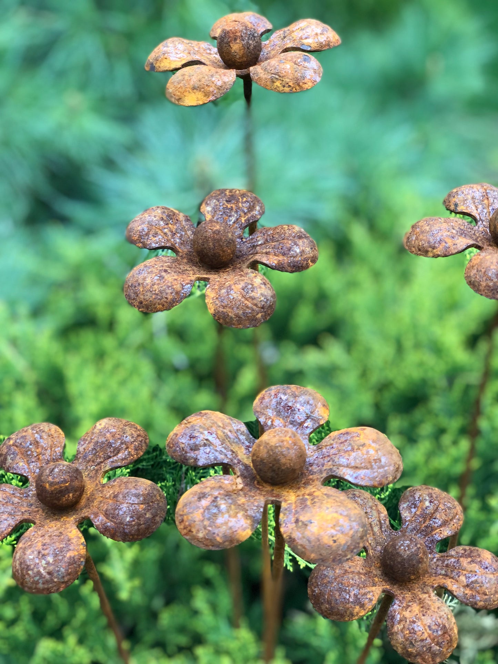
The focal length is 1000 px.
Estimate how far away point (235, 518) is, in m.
0.430
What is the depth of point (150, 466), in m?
0.588
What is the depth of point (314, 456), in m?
0.473
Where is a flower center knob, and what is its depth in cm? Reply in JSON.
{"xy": [278, 456], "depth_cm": 44.0}
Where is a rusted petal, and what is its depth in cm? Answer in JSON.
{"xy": [357, 457], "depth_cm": 45.7}
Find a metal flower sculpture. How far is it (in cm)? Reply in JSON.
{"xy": [280, 474], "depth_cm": 44.5}
